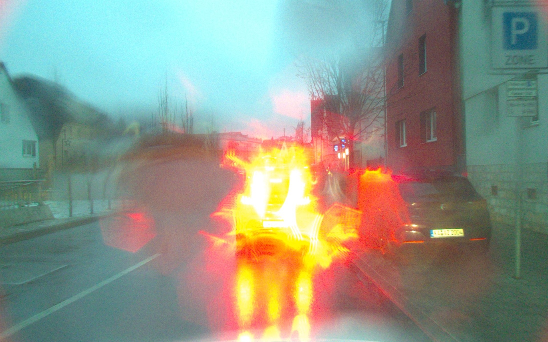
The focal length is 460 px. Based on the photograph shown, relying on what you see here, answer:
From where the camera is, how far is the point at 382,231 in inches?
324

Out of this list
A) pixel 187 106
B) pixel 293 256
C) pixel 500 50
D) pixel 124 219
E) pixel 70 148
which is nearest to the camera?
pixel 500 50

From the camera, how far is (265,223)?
9.28 meters

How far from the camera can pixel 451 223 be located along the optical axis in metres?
7.29

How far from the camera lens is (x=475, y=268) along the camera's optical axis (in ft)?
21.7

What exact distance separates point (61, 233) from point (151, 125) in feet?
105

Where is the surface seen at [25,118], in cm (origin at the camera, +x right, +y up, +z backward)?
(-2069, 389, -3764)

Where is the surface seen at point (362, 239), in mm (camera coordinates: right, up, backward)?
(1854, -1515, -10215)

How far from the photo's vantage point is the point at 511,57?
6.11 m

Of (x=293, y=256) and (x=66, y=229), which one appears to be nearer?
(x=293, y=256)

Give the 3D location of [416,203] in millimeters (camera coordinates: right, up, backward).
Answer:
(2215, -534, -7403)

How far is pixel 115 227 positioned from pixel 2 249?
11.9 feet

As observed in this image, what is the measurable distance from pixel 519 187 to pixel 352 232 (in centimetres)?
404

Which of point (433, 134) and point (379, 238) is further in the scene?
point (433, 134)

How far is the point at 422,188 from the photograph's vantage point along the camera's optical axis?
753cm

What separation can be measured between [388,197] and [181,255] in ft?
12.7

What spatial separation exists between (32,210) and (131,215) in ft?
12.5

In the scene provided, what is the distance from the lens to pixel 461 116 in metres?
15.1

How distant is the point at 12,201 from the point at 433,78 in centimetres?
1391

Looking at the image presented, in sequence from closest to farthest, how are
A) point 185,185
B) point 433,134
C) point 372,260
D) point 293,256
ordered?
point 372,260, point 293,256, point 433,134, point 185,185

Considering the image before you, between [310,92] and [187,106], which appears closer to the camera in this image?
[310,92]

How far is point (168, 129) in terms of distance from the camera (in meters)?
29.4

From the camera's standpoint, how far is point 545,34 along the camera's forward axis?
20.1 feet
